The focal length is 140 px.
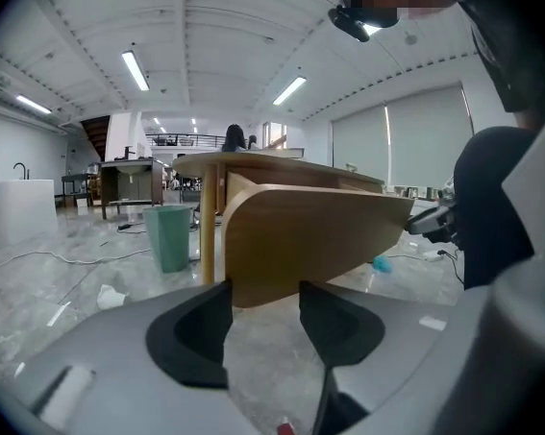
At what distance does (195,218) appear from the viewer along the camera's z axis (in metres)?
1.308

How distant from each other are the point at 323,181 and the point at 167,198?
4.352m

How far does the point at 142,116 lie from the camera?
3.490 m

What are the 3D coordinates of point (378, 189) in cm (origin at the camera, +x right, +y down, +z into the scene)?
(50.6, -12.9, 60.9)

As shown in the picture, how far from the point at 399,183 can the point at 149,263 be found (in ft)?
13.302

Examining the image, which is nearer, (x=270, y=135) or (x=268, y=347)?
(x=268, y=347)

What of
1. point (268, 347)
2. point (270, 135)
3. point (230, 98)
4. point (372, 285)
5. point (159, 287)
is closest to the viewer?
point (268, 347)

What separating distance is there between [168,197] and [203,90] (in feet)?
9.841

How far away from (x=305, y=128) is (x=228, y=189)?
5.491m

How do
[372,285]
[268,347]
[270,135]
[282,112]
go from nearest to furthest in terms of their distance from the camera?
1. [268,347]
2. [372,285]
3. [282,112]
4. [270,135]

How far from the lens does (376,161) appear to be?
2.956 m

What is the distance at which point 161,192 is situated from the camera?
5.938 ft

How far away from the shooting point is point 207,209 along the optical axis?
1.075ft

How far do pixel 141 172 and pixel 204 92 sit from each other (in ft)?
9.575

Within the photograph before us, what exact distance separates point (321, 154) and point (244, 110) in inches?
108.18

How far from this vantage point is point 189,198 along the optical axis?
3.571 meters

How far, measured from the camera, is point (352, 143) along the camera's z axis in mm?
3431

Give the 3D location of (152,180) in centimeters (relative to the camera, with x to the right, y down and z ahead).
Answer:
(-150.8, -46.6, 146.9)

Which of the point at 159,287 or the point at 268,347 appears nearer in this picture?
the point at 268,347

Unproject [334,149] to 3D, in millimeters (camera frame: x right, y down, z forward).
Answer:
(1895, -2035, 3966)

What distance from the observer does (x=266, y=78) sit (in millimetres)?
2486

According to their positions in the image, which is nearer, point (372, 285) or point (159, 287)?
point (159, 287)

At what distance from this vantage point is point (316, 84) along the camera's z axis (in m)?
2.591
